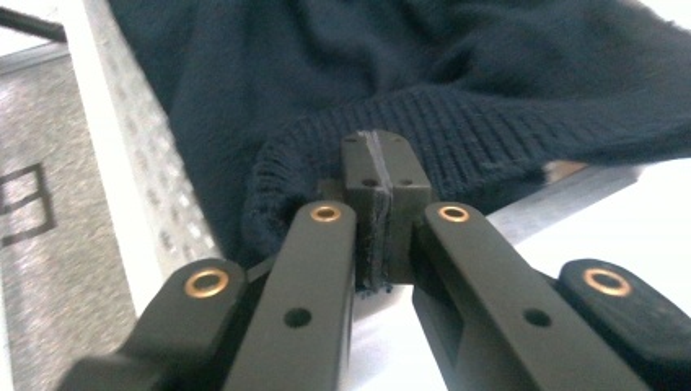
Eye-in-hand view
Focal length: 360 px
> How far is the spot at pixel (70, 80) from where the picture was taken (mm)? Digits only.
1027
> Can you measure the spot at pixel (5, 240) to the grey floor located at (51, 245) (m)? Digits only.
0.10
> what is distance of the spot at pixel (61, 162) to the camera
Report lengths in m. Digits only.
0.92
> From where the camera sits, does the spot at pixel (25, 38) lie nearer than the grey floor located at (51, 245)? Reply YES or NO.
NO.
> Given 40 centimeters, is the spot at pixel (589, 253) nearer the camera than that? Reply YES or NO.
YES.
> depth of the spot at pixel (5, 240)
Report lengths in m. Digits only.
0.82
